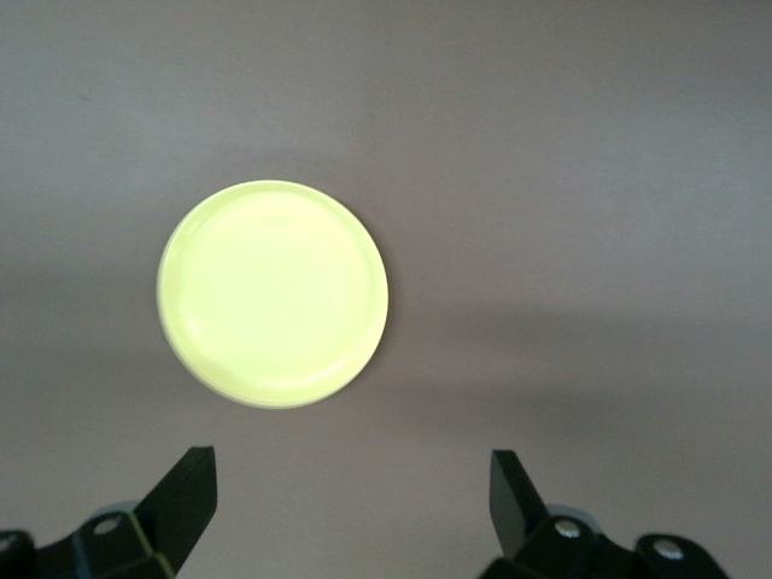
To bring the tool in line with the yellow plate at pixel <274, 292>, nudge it left.
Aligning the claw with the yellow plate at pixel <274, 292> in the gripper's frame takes 8cm left and 3cm up.
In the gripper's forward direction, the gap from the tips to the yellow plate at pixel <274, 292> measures 23cm.
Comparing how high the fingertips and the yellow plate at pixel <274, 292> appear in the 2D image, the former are lower.
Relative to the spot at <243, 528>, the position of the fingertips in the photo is higher.
